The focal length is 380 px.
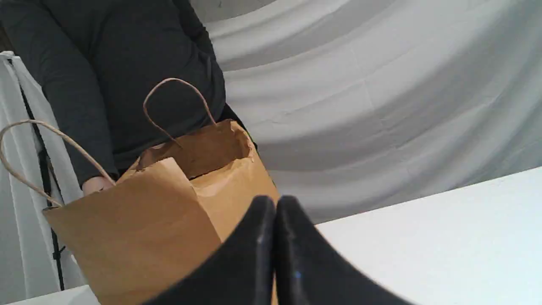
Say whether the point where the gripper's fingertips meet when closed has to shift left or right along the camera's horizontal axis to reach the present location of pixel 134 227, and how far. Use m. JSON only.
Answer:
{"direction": "left", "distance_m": 0.132}

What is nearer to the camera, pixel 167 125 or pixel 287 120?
pixel 167 125

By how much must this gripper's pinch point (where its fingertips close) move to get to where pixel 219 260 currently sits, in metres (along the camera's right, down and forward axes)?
(-0.011, -0.004, -0.043)

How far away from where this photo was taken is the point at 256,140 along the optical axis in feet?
4.356

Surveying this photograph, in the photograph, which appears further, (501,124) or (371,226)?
(501,124)

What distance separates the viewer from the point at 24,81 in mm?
1565

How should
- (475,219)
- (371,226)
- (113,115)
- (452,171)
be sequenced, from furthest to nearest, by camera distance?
(452,171)
(113,115)
(371,226)
(475,219)

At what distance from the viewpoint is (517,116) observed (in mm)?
1144

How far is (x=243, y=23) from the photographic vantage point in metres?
1.270

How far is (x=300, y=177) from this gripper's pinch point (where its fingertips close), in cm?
123.5

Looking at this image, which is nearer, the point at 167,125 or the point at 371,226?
the point at 371,226

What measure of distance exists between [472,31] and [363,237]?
2.438 feet

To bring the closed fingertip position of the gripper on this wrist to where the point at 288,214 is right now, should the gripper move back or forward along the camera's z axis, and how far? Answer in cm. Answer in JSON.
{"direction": "back", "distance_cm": 2.0}

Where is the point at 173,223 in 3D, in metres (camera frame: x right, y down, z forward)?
(-0.093, 0.084, 0.356)

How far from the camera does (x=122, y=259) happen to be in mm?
380

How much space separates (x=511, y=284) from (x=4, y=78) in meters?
1.824

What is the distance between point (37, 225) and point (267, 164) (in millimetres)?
1140

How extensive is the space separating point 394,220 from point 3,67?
5.361 ft

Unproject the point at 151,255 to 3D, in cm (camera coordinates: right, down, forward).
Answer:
(-11.8, 11.7, 37.1)

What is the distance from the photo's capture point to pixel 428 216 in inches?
24.31

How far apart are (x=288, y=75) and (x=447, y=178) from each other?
0.617 metres

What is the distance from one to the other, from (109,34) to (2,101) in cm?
106.8

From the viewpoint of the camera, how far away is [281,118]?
1293 mm

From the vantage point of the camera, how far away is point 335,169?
51.30 inches

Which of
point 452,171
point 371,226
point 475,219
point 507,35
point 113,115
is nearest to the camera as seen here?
point 475,219

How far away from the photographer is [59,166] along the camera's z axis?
163.6 cm

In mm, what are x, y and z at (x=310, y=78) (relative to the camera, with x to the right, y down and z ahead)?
(117, -178, 1253)
